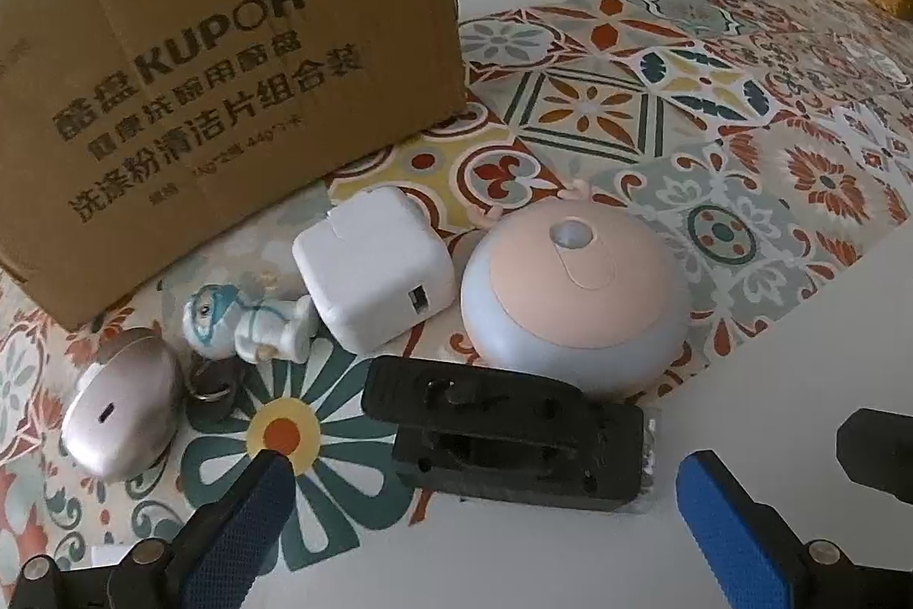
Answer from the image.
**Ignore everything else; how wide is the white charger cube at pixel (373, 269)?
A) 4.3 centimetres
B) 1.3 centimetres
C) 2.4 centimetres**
A

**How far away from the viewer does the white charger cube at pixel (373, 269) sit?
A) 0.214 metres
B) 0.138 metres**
B

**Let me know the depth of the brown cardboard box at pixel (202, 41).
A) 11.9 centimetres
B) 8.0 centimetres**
A

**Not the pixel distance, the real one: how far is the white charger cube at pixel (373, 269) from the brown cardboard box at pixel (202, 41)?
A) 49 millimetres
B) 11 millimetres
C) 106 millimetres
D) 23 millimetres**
C

